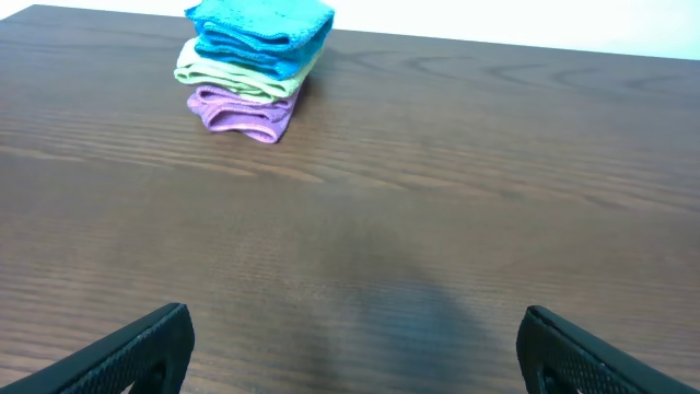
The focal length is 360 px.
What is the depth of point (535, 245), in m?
0.284
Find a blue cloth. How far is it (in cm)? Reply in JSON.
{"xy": [266, 34], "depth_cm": 31.3}
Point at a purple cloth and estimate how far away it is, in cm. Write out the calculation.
Location: (230, 113)
Endpoints: (193, 112), (290, 117)
Size in the image = √((290 − 193)² + (117 − 112)²) = 97 px
Physical size ≈ 9.7 cm
Distance = focal length × physical size ÷ size in the image = 360 × 9.7 ÷ 97 = 36.0 cm
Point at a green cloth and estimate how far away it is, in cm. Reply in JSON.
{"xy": [198, 70], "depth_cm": 33.2}
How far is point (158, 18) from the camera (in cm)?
54.5
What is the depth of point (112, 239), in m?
0.262
